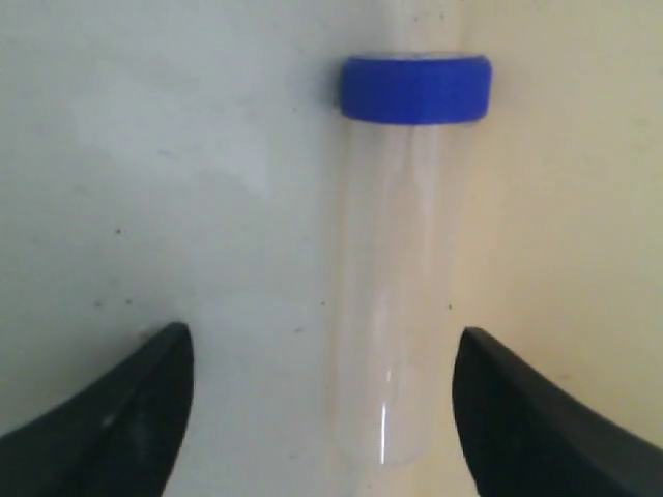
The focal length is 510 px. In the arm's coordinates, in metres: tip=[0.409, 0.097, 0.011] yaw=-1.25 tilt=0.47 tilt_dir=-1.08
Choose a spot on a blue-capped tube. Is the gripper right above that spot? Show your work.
Blue-capped tube: pixel (385, 291)
Going straight down, the gripper lands at: (300, 333)
Gap right in the picture ~ 0.025 m
Gap up in the picture ~ 0.009 m
Picture right, in the arm's axes = (cos(yaw), sin(yaw)) = (cos(-1.25), sin(-1.25)) = (0.315, -0.949)
Picture up, in the arm's axes = (-sin(yaw), cos(yaw)) = (0.949, 0.315)
Move = gap right * picture right + gap up * picture up = 0.025 * (0.315, -0.949) + 0.009 * (0.949, 0.315) = (0.016, -0.021) m
Goal = tip + move = (0.409, 0.097) + (0.016, -0.021) = (0.425, 0.076) m
Distance to move = sqrt(0.016**2 + (-0.021)**2) = 0.026 m
Lined up (within 0.02 m)? 0.026 >= 0.02, so no
